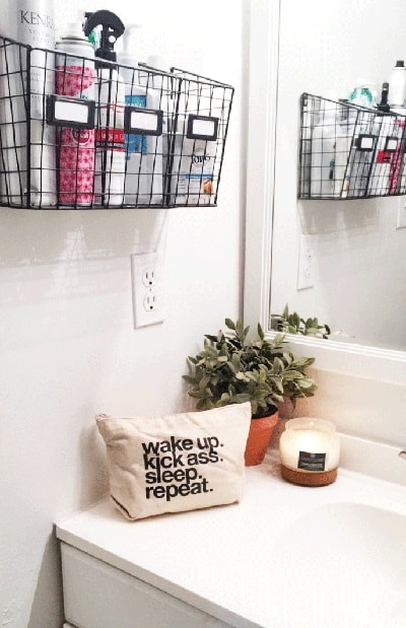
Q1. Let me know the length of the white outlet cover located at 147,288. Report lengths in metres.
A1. Roughly 0.110 m.

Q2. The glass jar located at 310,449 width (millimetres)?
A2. That'd be about 94 mm.

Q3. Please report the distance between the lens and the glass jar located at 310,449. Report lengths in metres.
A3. The glass jar located at 310,449 sits about 1.565 m away.

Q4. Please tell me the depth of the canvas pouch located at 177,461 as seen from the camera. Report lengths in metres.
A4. It's roughly 1.450 m from the lens.

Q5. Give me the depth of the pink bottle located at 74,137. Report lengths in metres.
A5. Close to 1.256 m.

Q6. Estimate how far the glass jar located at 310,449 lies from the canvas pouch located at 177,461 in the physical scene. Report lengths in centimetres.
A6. Just about 23.6 cm.

